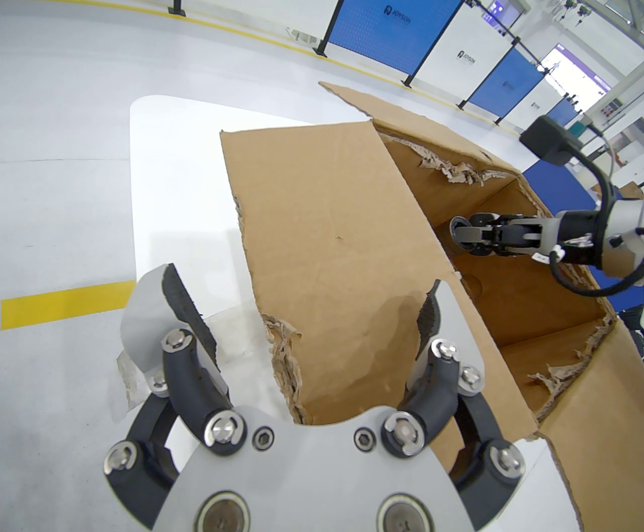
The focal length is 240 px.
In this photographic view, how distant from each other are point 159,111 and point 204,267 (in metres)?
0.257

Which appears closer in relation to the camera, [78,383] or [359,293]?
[359,293]

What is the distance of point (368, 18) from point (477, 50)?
72.17 inches

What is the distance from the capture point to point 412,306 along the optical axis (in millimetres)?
123

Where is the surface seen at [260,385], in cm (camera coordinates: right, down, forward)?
(-4.7, 10.4, 21.9)

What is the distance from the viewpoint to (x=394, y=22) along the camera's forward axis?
98.17 inches

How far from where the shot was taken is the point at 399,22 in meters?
2.503

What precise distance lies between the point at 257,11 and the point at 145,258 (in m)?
3.079

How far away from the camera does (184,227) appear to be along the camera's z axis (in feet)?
0.852

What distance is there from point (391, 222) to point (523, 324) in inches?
13.54

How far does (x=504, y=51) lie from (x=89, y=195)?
5172mm

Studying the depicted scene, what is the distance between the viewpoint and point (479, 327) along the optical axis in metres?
0.130

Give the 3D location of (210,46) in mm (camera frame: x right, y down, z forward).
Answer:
(-785, -1739, 1748)

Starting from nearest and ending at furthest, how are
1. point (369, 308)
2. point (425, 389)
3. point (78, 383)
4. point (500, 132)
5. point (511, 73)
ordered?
point (425, 389) < point (369, 308) < point (78, 383) < point (511, 73) < point (500, 132)

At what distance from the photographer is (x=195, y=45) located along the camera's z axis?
1684 millimetres

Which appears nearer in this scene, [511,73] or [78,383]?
[78,383]

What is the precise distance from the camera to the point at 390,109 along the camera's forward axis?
0.794 feet

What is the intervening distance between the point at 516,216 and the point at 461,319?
258 millimetres

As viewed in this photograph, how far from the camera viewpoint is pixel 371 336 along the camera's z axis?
0.374ft

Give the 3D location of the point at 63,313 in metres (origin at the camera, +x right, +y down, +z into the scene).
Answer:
(-0.786, 0.132, 0.710)

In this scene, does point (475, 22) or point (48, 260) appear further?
point (475, 22)

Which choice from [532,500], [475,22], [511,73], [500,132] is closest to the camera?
[532,500]

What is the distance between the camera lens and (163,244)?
0.241 metres
